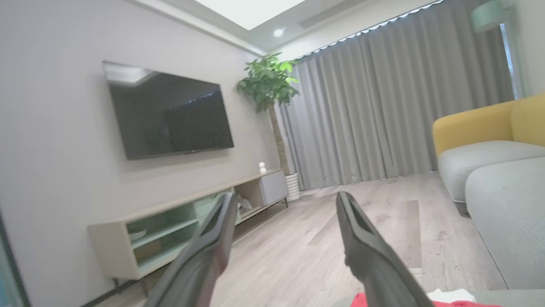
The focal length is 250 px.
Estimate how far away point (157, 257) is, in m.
1.703
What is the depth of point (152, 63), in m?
2.222
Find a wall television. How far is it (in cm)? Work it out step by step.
Pixel: (170, 114)
Opposite edges: (164, 72), (174, 154)
Size in the image = sqrt((174 - 164)^2 + (154 - 72)^2) = 83 px
True size ≈ 74.0 cm
Distance = focal length * true size / size in the image = 250 * 74.0 / 83 = 222.9 cm
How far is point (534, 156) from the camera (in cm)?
137.1
